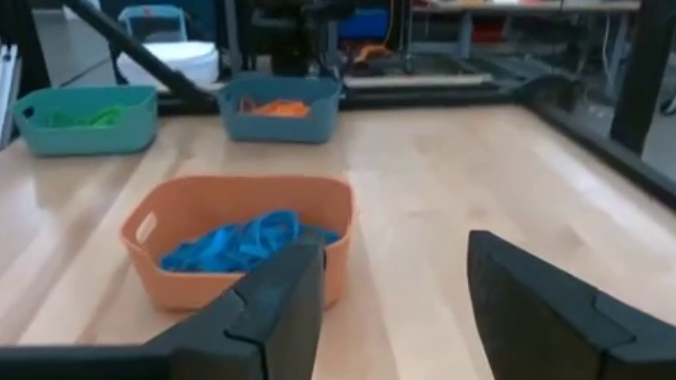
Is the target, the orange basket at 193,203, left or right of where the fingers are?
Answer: Left.
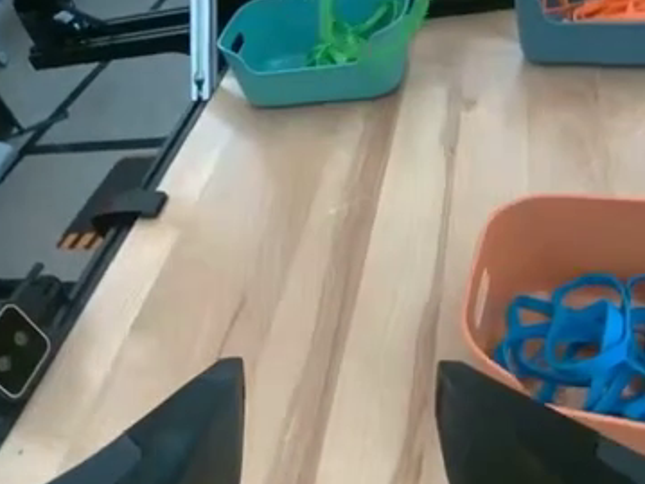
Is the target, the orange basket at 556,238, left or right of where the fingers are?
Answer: Right.
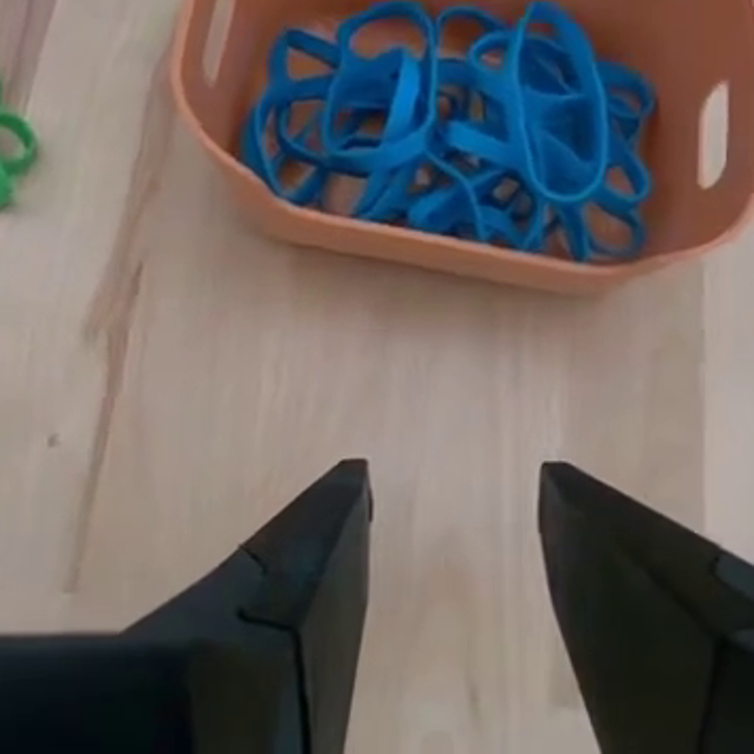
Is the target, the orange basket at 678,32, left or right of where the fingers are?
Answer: Right.
